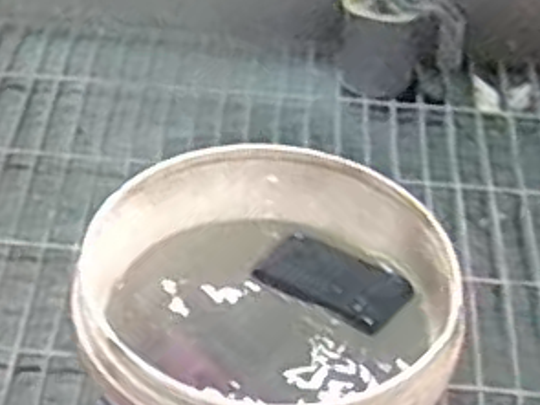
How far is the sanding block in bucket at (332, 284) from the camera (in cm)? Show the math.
Edge pixels: (270, 249), (399, 311)
Actual span ~ 12.7 cm
Apparent span = sqrt((399 - 270)**2 + (311 - 249)**2) = 143 px
Focal length ~ 1050 px
Distance = focal length * actual span / apparent span = 1050 * 12.7 / 143 = 93.3 cm
